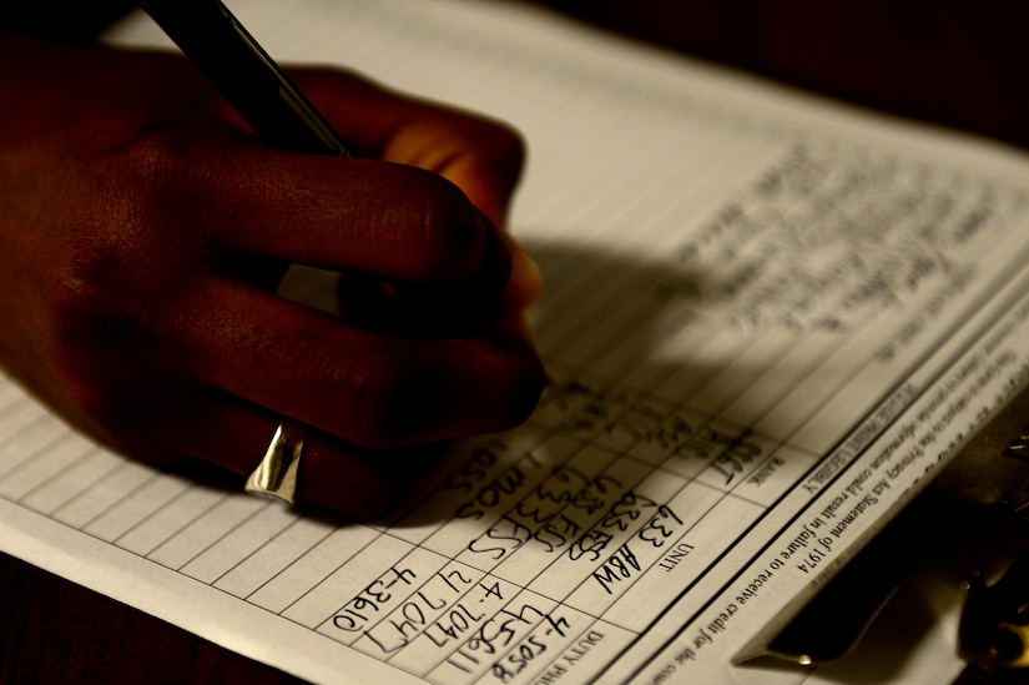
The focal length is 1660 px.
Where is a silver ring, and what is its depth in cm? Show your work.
Pixel: (280, 464)
Opposite edges: (267, 497), (294, 422)
Span in the image = √((294 - 267)² + (497 - 422)²) = 80 px
Physical span ≈ 1.6 cm
Depth = focal length · physical span / span in the image = 1660 · 1.6 / 80 = 33.2 cm
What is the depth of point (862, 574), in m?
0.32
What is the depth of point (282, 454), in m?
0.33
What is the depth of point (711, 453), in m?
0.36
